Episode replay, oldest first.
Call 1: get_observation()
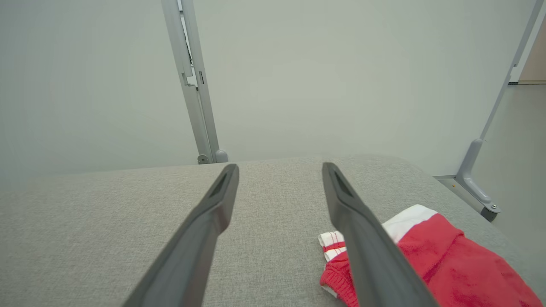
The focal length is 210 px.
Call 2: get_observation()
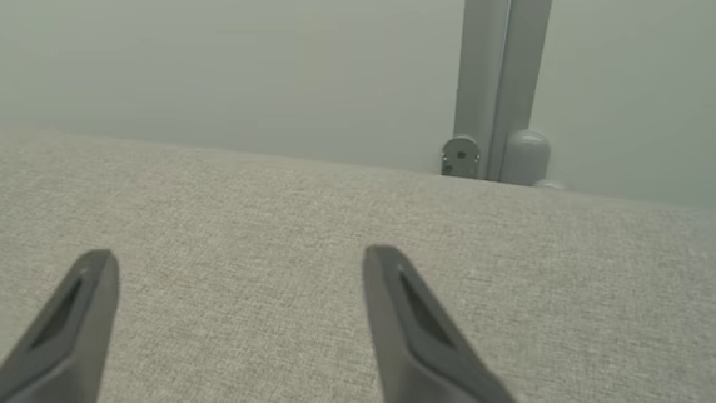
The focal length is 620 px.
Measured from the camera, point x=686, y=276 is 290 mm away.
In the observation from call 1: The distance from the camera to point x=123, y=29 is 534 mm.
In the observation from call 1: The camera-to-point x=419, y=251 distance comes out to 184 mm.
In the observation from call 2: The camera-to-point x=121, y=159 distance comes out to 377 mm.
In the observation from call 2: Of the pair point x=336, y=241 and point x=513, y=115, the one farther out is point x=513, y=115.
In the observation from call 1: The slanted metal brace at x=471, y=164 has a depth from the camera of 773 mm.
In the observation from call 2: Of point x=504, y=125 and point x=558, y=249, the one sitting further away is point x=504, y=125.
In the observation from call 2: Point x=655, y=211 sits 344 mm from the camera.
